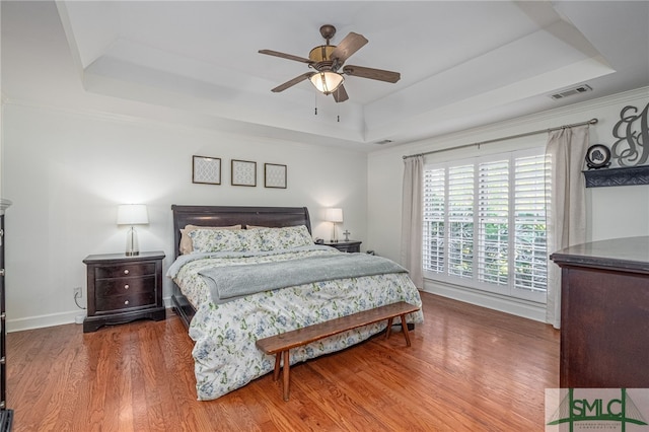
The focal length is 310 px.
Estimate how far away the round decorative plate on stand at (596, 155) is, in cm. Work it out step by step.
Edge pixels: (585, 157), (611, 157)
True span ≈ 27.4 cm
Apparent span = 611 − 585 = 26 px
Depth = focal length × true span ÷ apparent span = 310 × 27.4 ÷ 26 = 326.7 cm
